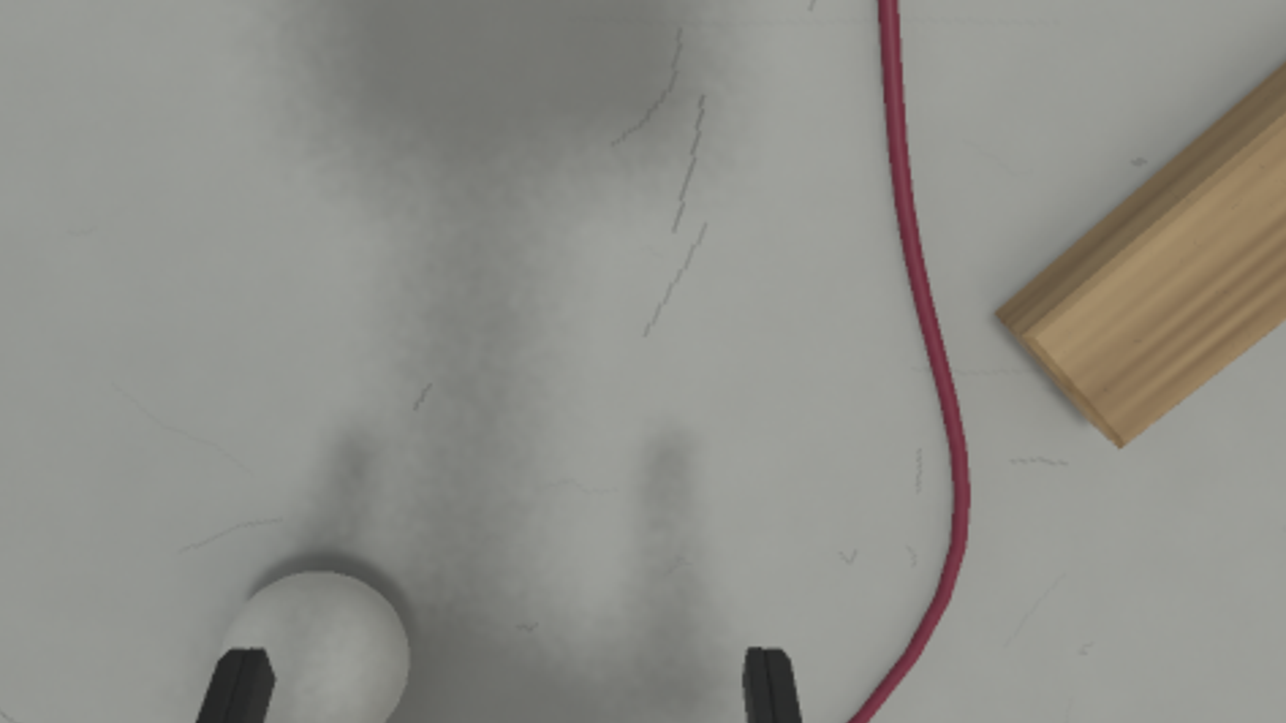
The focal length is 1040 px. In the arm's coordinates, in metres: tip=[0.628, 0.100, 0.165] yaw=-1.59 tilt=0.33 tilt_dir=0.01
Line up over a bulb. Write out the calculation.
Bulb: at (324, 691)
Going straight down, the gripper lands at: (554, 379)
Offset right in the picture ≈ -0.038 m
Offset up in the picture ≈ -0.047 m
Picture right, in the arm's axes = (cos(yaw), sin(yaw)) = (cos(-1.59), sin(-1.59)) = (-0.019, -1.000)
Picture up, in the arm's axes = (-sin(yaw), cos(yaw)) = (1.000, -0.019)
Move = offset right × picture right + offset up × picture up = -0.038 × (-0.019, -1.000) + (-0.047) × (1.000, -0.019) = (-0.046, 0.039) m
Target = tip + move = (0.628, 0.100) + (-0.046, 0.039) = (0.582, 0.139) m
Distance to move = √((-0.046)² + 0.039²) = 0.060 m
Lined up to begin with (within 0.02 m)? 0.060 ≥ 0.02, so no
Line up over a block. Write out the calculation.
Block: at (1252, 218)
Going straight down, the gripper lands at: (554, 379)
Offset right in the picture ≈ 0.113 m
Offset up in the picture ≈ 0.034 m
Picture right, in the arm's axes = (cos(yaw), sin(yaw)) = (cos(-1.59), sin(-1.59)) = (-0.019, -1.000)
Picture up, in the arm's axes = (-sin(yaw), cos(yaw)) = (1.000, -0.019)
Move = offset right × picture right + offset up × picture up = 0.113 × (-0.019, -1.000) + 0.034 × (1.000, -0.019) = (0.032, -0.114) m
Target = tip + move = (0.628, 0.100) + (0.032, -0.114) = (0.660, -0.014) m
Distance to move = √(0.032² + (-0.114)²) = 0.118 m
Lined up to begin with (within 0.02 m)? 0.118 ≥ 0.02, so no
